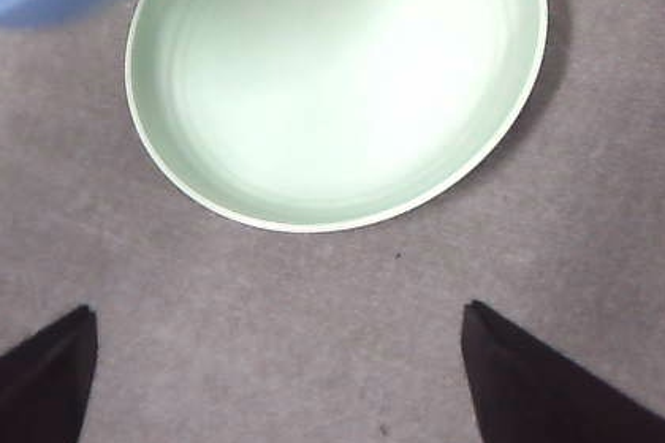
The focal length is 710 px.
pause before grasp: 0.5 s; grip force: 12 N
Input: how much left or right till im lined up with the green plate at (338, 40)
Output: 2.9 centimeters right
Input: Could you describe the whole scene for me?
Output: A shallow, pale mint-green dish rests on a plain grey surface and is cut off by the top of the photo. Two dark gripper fingers show at the lower left and lower right, and part of something blue and blurry is in the top left corner. The dish looks empty in the part that can be seen.
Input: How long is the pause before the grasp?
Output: 0.5 s
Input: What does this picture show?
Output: A pale green, shallow round dish sits on a grey surface, with two dark gripper fingers reaching in from the bottom corners.
